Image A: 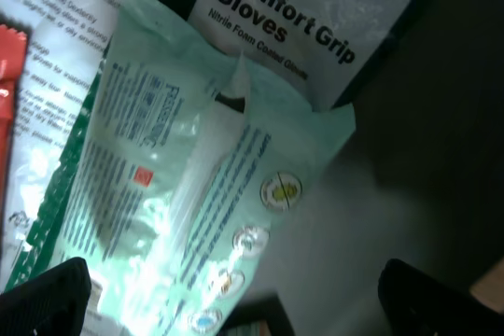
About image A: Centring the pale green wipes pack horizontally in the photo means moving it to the right.
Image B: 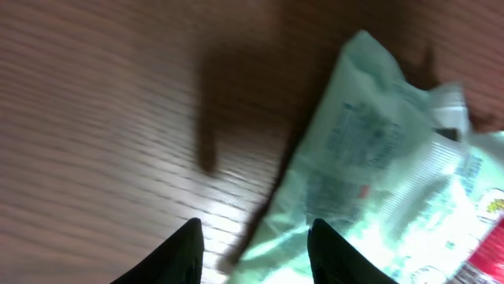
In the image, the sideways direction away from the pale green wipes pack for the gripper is left.
